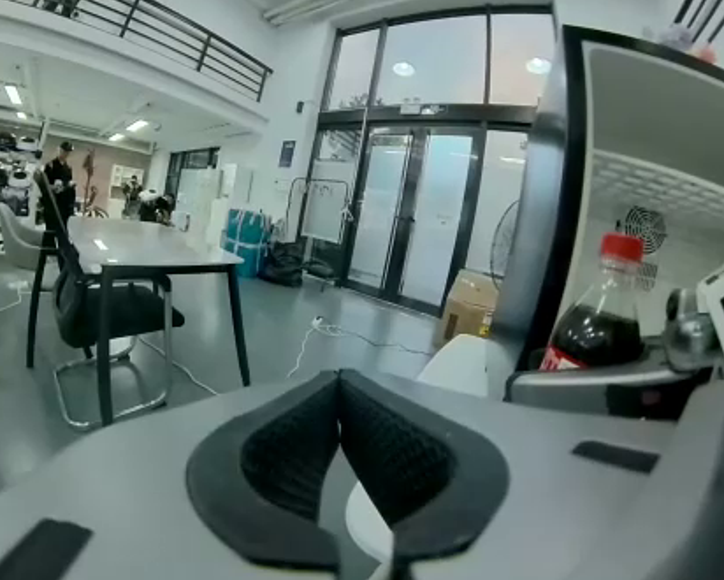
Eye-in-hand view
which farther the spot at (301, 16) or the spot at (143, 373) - the spot at (301, 16)
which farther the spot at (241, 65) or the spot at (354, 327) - the spot at (241, 65)
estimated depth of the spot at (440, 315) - 3.43 m
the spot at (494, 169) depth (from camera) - 2.90 m
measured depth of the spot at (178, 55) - 2.31 m
